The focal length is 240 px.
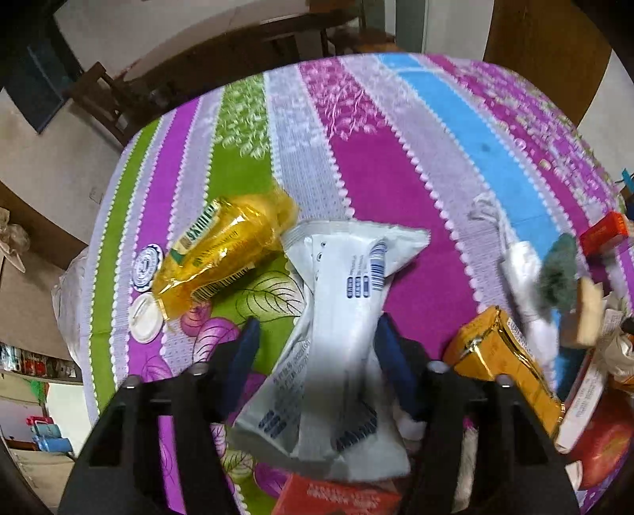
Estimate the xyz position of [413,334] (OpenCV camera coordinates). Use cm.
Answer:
(5.3, 4.0, 12.5)

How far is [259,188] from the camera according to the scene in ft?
0.58

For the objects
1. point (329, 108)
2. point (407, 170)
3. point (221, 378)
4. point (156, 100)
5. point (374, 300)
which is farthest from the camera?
point (156, 100)

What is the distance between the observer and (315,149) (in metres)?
0.19

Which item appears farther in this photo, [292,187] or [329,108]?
[329,108]

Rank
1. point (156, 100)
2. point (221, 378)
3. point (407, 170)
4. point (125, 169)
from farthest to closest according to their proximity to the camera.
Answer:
point (156, 100), point (125, 169), point (407, 170), point (221, 378)

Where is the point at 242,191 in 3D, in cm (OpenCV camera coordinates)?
(-6.0, -5.7, 17.9)

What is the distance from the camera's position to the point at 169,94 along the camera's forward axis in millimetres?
603

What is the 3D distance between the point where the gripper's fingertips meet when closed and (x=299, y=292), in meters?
0.02

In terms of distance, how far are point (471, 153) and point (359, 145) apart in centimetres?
10.2

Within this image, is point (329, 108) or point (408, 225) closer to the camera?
point (408, 225)

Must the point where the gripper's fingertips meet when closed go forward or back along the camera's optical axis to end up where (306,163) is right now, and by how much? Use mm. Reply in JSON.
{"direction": "forward", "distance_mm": 50}

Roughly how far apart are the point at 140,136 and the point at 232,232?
33.4cm

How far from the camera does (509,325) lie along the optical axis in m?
0.10

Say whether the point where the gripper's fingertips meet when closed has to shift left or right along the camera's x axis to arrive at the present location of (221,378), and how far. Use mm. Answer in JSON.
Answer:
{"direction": "left", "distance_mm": 33}

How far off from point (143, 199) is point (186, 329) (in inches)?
6.19

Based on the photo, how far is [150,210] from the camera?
19.2cm

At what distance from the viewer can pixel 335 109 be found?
20.5 centimetres

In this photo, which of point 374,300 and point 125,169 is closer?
point 374,300

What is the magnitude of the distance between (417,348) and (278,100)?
0.885ft

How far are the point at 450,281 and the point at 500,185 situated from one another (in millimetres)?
105

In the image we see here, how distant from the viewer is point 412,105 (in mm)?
198

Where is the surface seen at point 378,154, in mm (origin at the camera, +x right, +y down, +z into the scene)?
(47, -86, 175)

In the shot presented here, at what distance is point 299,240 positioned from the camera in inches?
5.33

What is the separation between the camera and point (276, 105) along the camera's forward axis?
0.727ft

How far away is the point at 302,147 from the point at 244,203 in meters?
0.09

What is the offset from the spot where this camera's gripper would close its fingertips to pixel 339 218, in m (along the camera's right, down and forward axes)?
(0.014, -0.064, 0.027)
